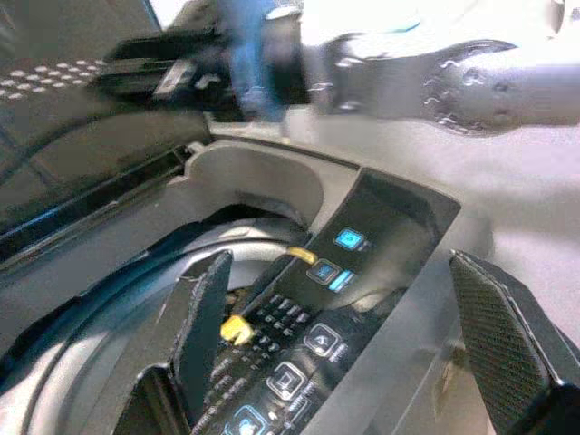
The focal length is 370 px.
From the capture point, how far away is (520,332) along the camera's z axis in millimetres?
74

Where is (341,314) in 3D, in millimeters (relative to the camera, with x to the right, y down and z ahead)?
(32, 64, 238)

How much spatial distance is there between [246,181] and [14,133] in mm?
262

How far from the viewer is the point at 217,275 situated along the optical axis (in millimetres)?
95

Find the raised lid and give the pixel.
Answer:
[54, 137]

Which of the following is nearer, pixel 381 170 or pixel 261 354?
pixel 261 354

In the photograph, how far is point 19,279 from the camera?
39.8 cm

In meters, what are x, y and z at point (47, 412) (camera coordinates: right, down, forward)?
(-0.271, 0.220, 0.406)

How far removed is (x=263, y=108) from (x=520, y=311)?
153 millimetres

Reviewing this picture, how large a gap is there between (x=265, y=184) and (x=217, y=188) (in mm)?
80

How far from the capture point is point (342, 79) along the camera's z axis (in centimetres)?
17.9

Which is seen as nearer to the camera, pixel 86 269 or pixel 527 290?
pixel 527 290

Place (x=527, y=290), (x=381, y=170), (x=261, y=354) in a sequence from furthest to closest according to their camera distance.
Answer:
(x=381, y=170) > (x=261, y=354) > (x=527, y=290)

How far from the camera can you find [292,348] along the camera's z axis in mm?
224

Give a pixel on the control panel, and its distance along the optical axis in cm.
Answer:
(336, 299), 24.7 cm

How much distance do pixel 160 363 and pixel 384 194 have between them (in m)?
0.29

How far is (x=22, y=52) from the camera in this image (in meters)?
0.39

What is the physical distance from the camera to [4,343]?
400mm

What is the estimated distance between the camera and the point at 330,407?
20.3 centimetres
